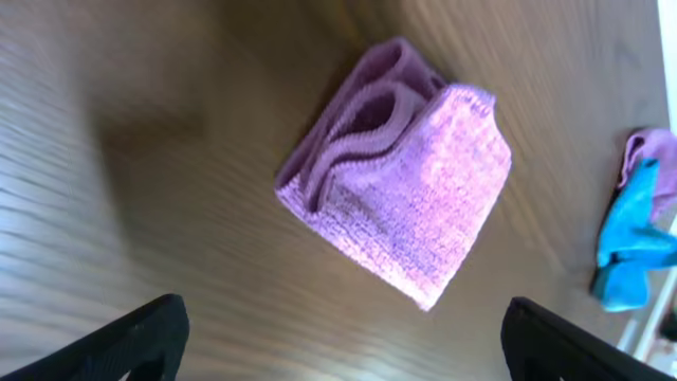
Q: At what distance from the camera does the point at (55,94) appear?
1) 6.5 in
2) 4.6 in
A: 2)
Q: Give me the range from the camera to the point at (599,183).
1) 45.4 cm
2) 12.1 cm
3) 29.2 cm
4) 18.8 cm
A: 1)
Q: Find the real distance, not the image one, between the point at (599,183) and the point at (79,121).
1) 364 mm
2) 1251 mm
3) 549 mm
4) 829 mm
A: 3)
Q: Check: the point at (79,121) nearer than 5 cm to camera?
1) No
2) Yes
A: 1)
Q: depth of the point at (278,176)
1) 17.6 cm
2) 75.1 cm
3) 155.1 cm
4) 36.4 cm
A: 1)
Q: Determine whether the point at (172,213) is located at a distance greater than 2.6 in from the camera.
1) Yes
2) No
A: 1)
